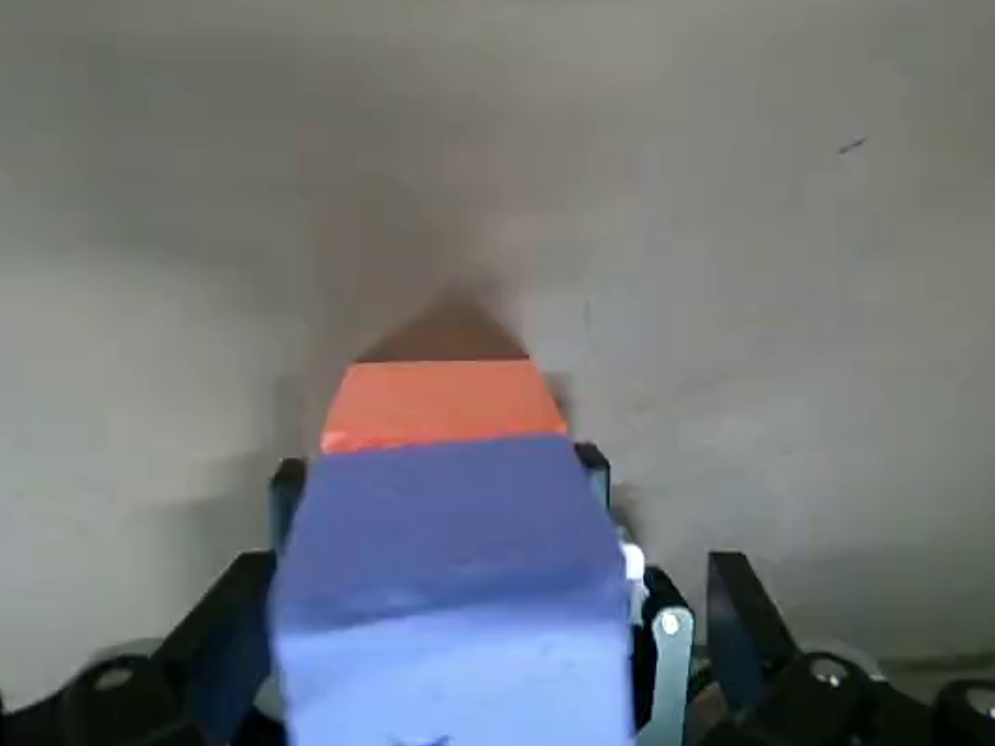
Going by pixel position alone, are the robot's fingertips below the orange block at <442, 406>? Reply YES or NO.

YES.

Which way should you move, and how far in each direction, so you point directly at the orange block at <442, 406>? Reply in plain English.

1.6 cm to the left and 2.5 cm up, roughly.

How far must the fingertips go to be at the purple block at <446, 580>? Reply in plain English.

The fingertips are 4.4 cm from the purple block at <446, 580>.

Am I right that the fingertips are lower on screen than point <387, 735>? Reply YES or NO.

NO.

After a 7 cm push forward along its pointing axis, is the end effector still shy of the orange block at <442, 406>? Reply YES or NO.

NO.

